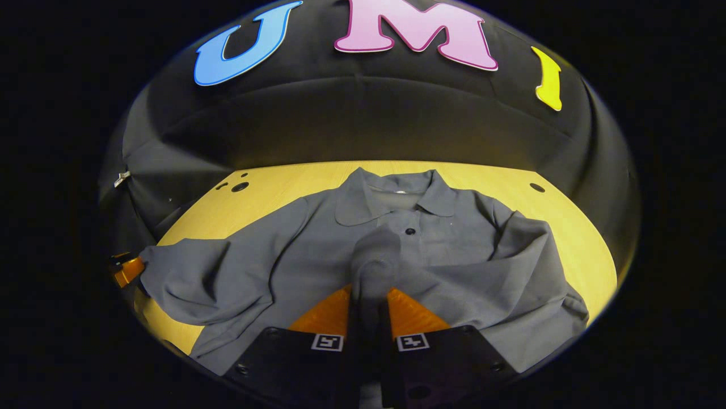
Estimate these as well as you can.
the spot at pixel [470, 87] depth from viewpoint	26.7 cm
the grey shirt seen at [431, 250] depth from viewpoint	23.0 cm
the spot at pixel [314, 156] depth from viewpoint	46.4 cm
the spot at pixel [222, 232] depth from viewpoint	27.4 cm
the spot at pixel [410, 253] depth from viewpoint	22.8 cm
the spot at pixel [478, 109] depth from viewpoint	31.5 cm
